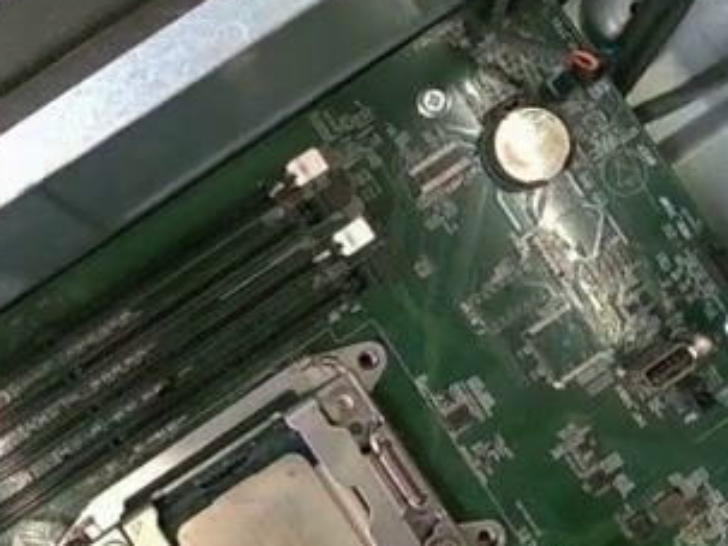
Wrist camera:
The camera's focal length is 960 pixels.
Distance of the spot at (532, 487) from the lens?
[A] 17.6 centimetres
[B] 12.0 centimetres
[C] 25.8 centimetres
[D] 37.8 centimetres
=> C
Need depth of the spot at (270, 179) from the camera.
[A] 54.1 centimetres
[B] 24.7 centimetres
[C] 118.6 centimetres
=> B
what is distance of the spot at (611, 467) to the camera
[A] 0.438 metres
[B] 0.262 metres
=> B
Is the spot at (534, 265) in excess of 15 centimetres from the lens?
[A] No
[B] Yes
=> B
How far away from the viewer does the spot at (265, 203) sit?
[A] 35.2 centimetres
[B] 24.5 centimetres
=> B
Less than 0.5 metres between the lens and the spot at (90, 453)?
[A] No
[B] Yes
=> B
